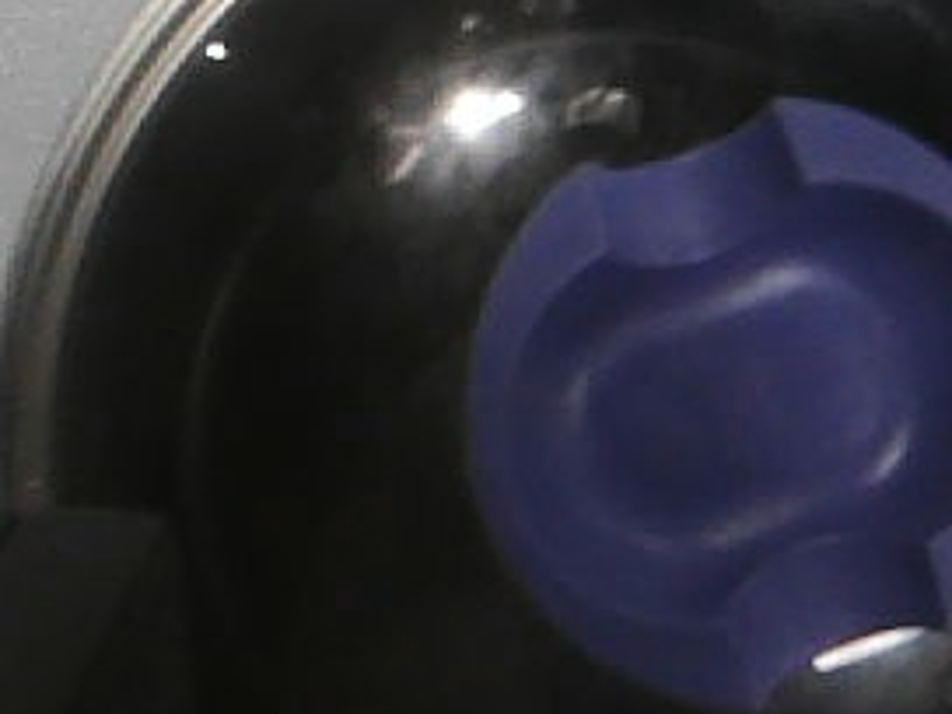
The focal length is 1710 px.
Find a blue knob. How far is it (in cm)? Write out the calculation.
Pixel: (768, 372)
Endpoints: (678, 158), (843, 642)
Size in pixels = sqrt((843 - 678)**2 + (642 - 158)**2) = 511 px
Real size ~ 5.3 cm
Depth = focal length * real size / size in pixels = 1710 * 5.3 / 511 = 17.7 cm
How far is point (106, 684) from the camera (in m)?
0.092
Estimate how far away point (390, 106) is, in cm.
21.3
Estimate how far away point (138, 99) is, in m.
0.218
